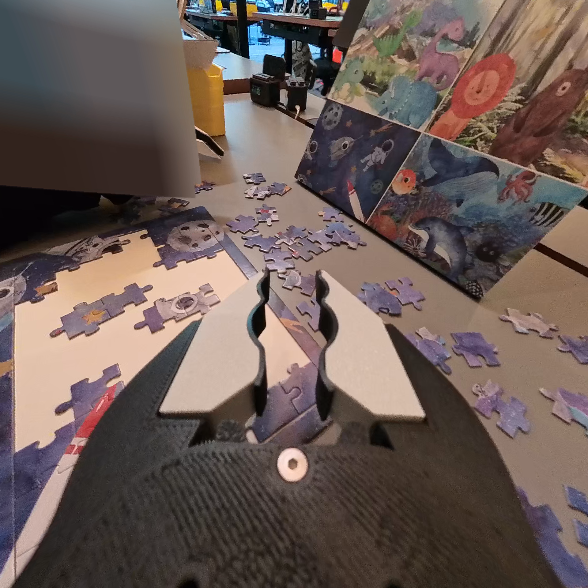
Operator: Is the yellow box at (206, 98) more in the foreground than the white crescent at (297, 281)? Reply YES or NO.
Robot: NO.
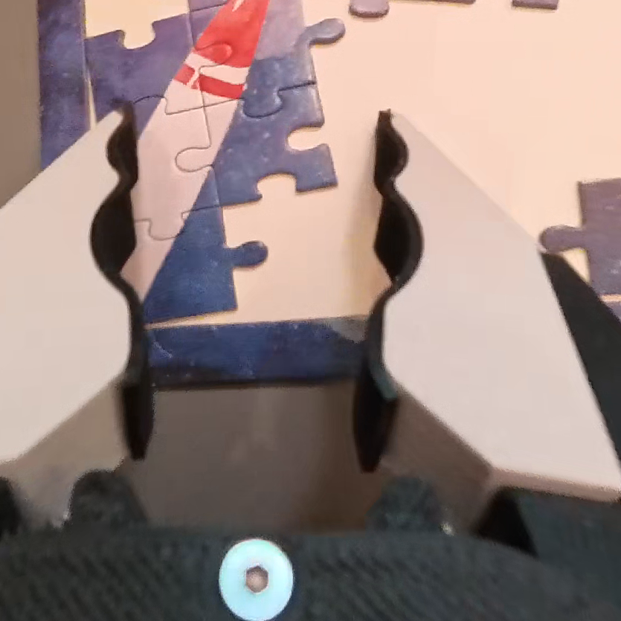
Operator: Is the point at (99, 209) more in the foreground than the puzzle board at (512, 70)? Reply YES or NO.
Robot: YES.
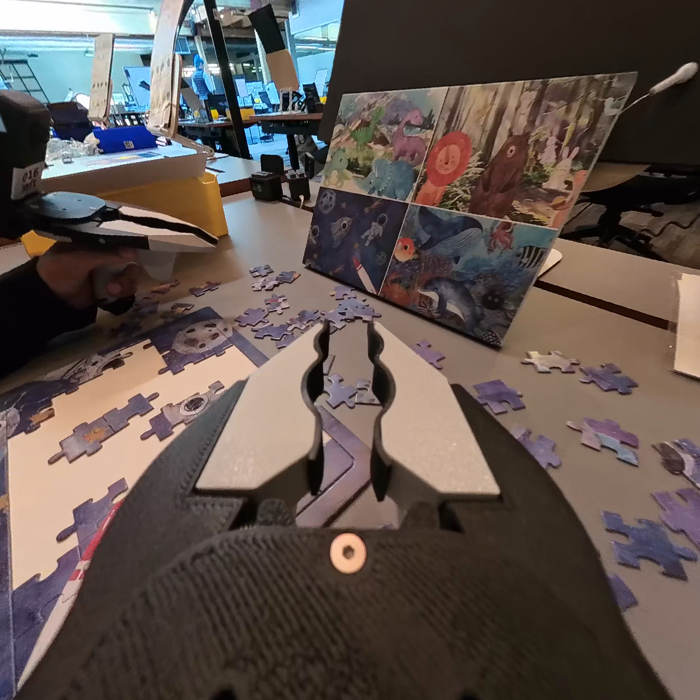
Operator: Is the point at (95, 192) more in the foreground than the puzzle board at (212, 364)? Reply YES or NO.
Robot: NO.
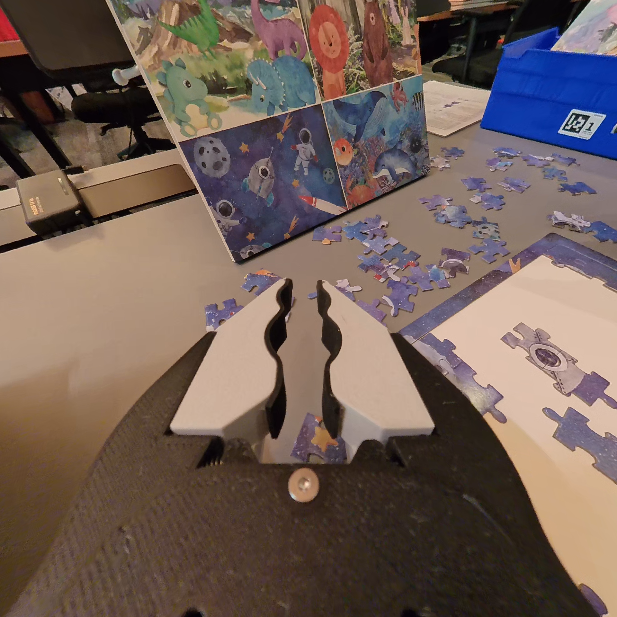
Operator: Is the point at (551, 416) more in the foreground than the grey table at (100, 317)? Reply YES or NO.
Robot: YES.
